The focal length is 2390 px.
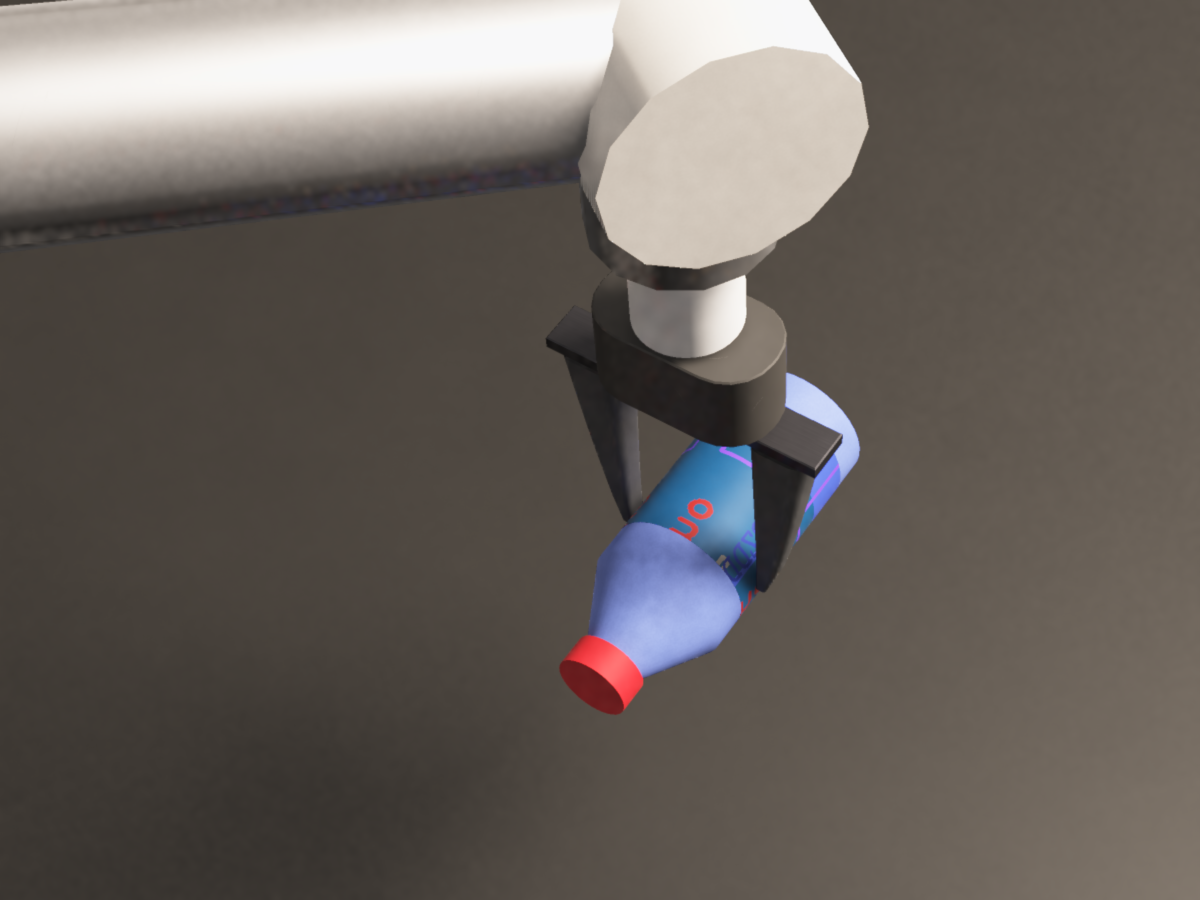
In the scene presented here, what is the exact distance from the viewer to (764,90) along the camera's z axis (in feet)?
2.262

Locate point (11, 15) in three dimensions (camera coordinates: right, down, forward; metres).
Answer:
(-0.160, -0.118, 0.647)

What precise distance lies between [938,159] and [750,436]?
1.999 feet

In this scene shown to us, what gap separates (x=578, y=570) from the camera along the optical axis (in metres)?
1.216

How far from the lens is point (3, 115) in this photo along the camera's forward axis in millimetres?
630

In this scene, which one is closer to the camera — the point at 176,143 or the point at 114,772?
the point at 176,143

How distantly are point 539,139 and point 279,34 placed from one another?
0.082 metres

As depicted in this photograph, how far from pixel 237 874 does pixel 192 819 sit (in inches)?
1.47

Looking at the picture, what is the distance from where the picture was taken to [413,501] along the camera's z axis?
1.242m

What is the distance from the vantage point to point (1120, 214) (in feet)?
4.531

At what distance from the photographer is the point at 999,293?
4.398 feet

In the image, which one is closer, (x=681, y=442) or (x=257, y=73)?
(x=257, y=73)

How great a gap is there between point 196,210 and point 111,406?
0.632 metres

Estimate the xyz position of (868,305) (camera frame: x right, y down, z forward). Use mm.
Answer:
(150, -81, 1333)

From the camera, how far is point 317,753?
114.5 centimetres

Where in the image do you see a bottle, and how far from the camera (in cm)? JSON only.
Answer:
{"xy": [687, 563], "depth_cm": 90.9}

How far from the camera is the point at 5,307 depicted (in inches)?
52.07

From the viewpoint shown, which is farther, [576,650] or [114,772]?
[114,772]
